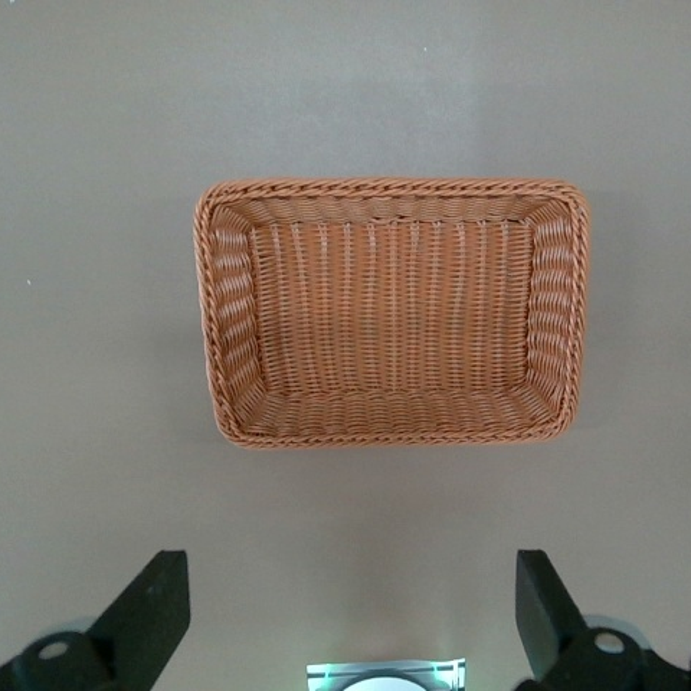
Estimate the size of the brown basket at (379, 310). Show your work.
Real size ≈ 34.0 cm
Edge pixels: (202, 313), (583, 313)
Size in pixels = 583 - 202 = 381 px
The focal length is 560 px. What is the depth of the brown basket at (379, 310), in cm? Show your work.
Distance = focal length * real size / size in pixels = 560 * 34.0 / 381 = 50.0 cm
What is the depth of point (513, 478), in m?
0.615
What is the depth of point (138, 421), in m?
0.576
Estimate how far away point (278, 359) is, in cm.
56.1
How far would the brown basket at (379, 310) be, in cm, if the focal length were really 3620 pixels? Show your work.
Distance = focal length * real size / size in pixels = 3620 * 34.0 / 381 = 323.0 cm
